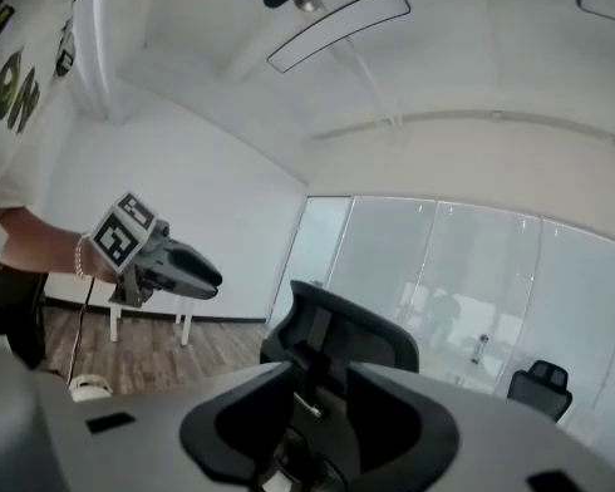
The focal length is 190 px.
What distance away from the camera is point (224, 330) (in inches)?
96.08

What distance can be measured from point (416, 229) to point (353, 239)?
2.670 feet

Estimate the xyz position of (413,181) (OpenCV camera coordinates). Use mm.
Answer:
(1268, -826, 2075)

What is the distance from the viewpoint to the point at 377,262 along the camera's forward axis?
6.942 ft

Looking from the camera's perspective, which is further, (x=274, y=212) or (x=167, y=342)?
(x=274, y=212)

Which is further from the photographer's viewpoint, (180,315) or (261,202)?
(261,202)

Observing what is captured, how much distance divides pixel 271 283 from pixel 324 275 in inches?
40.47

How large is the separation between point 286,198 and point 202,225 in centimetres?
138.1

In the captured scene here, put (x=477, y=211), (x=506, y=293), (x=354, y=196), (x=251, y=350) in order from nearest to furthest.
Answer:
(x=506, y=293), (x=477, y=211), (x=251, y=350), (x=354, y=196)

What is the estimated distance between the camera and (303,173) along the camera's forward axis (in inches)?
131.76

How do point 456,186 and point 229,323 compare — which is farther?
point 229,323

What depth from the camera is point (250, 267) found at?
9.620ft

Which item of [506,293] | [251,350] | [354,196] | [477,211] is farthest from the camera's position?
[354,196]

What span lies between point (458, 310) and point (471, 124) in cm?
228.2

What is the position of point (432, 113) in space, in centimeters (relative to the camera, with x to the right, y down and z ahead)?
(156.4, -181.5, 196.1)

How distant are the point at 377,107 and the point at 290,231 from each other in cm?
231.2

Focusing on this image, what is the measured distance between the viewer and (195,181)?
7.785 ft

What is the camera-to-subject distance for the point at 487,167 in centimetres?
148.8

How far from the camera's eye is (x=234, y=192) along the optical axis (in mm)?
2694

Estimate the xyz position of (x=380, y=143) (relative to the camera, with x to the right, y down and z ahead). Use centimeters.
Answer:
(104.8, -155.7, 256.9)

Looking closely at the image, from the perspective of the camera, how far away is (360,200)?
2.549 m

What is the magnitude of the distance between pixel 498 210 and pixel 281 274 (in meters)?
3.147

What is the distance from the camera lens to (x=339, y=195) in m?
2.850
